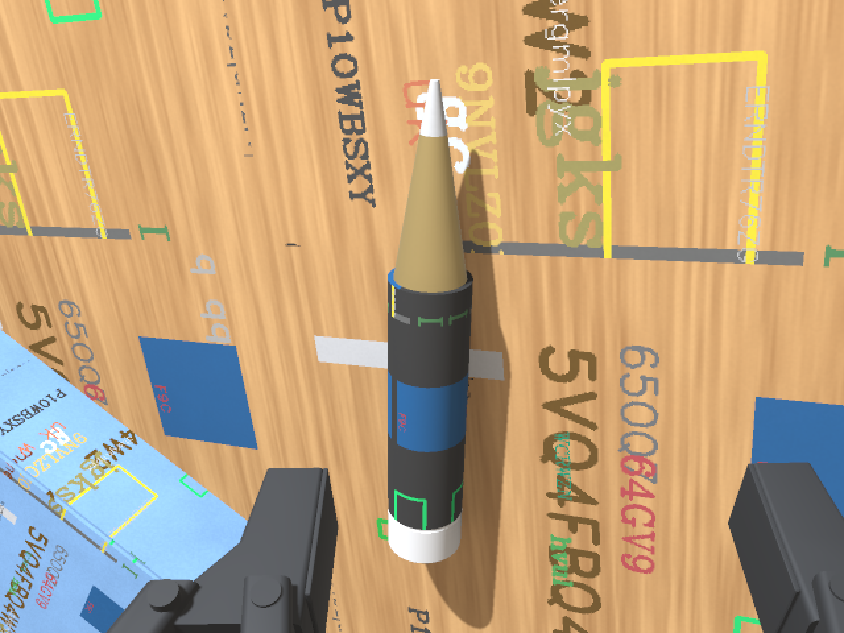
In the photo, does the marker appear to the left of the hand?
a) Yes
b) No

a)

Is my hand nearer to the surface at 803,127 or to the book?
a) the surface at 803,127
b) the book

a)

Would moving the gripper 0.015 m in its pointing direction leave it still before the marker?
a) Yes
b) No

a)

